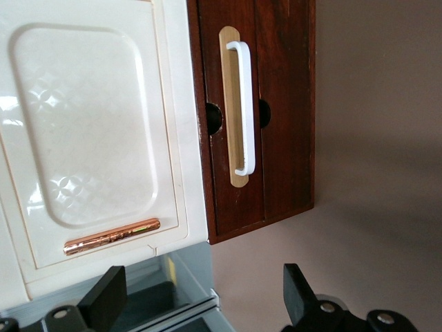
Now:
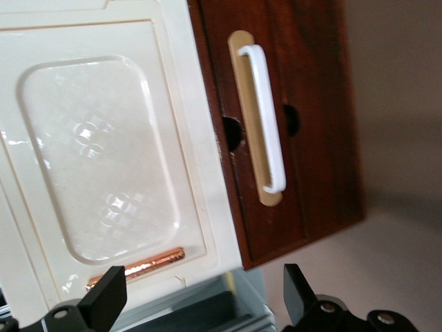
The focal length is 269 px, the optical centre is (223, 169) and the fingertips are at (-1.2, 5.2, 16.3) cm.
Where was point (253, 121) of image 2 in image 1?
[232, 110]
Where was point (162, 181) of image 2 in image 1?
[145, 155]
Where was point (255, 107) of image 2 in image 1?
[236, 98]
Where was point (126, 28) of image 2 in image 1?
[127, 4]
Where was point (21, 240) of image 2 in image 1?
out of view
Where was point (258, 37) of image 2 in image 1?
[244, 35]
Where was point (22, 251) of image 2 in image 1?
out of view
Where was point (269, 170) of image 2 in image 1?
[242, 156]
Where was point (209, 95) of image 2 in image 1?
[196, 81]
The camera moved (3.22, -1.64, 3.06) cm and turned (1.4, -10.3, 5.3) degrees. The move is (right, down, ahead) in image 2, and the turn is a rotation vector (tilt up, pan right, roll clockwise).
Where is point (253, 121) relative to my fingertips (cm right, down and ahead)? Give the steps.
Match in image 1: (232, 110)
Lens distortion: small
Corrected for the turn = (232, 110) rotated by (-1.4, 10.3, -5.3) degrees = (276, 113)
Parallax in x = 276 - 253 = 23 px
Pixels from centre = 276 - 223 = 53 px
Depth = (focal length * move right - pixels from centre * move ahead) / parallax = (269 * 3.22 - 53 * 3.06) / 23 = (866.18 - 162.18) / 23 = 704 / 23 = 30.6 cm
Right of the camera = (x - centre x) * depth / focal length = (253 - 223) * 30.6 / 269 = 3.4 cm
Down from the camera = (y - centre y) * depth / focal length = (121 - 169) * 30.6 / 269 = -5.5 cm
Offset = (right, down, depth) - fingertips = (3.4, -5.5, 30.6) - (-1.2, 5.2, 16.3) = (4.6, -10.7, 14.3) cm
Would closing now pinch that exact spot? no
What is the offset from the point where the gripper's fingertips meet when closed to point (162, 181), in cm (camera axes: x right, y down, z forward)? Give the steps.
Match in image 1: (145, 155)
Lens distortion: small
Corrected for the turn = (145, 155) rotated by (-1.4, 10.3, -5.3) degrees = (195, 167)
Parallax in x = 195 - 162 = 33 px
Pixels from centre = 195 - 223 = -28 px
Depth = (focal length * move right - pixels from centre * move ahead) / parallax = (269 * 3.22 - (-28) * 3.06) / 33 = (866.18 - (-85.68)) / 33 = 951.86 / 33 = 28.8 cm
Right of the camera = (x - centre x) * depth / focal length = (162 - 223) * 28.8 / 269 = -6.5 cm
Down from the camera = (y - centre y) * depth / focal length = (181 - 169) * 28.8 / 269 = 1.3 cm
Offset = (right, down, depth) - fingertips = (-6.5, 1.3, 28.8) - (-1.2, 5.2, 16.3) = (-5.3, -3.9, 12.5) cm
Would closing now pinch that exact spot? no
